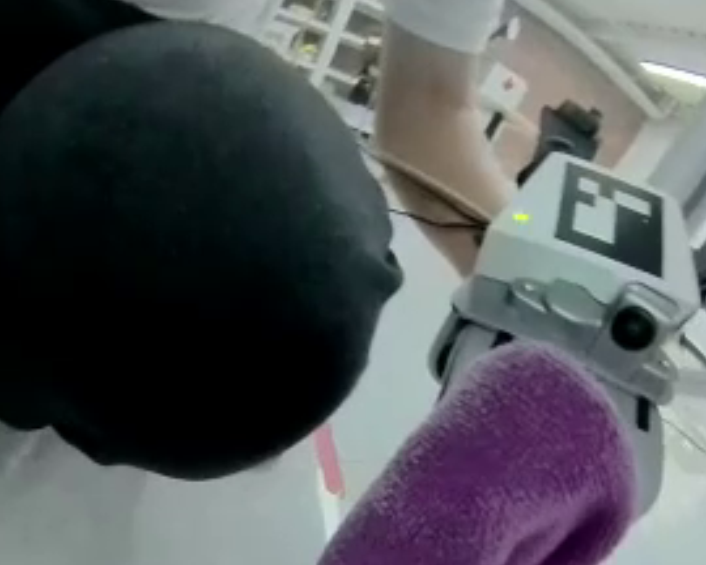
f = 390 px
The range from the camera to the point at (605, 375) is 13.8 centimeters.
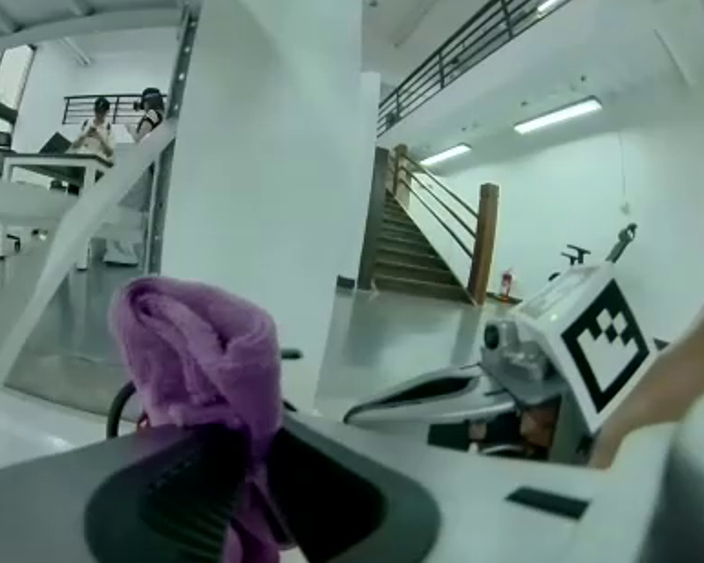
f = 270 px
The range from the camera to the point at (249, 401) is 8.2 centimeters.
